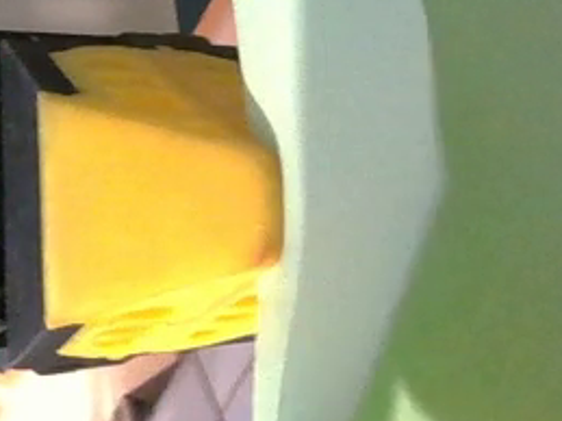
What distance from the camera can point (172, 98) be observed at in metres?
0.130

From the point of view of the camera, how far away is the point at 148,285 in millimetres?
115

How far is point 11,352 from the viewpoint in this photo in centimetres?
14.4

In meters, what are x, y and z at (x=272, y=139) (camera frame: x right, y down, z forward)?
(-0.001, -0.009, 0.113)

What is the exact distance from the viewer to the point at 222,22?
2.382 ft

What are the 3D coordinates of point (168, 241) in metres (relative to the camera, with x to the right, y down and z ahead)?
(-0.015, 0.004, 0.114)

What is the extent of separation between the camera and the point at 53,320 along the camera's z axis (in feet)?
0.386

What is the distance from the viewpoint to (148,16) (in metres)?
0.191

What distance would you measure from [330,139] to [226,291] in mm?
44

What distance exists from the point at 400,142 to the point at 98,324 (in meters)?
0.061

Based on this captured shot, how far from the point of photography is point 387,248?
0.082 meters

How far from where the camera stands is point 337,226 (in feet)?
0.269

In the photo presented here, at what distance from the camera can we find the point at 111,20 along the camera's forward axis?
188 mm

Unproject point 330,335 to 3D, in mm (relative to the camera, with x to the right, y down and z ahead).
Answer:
(5, 12, 81)
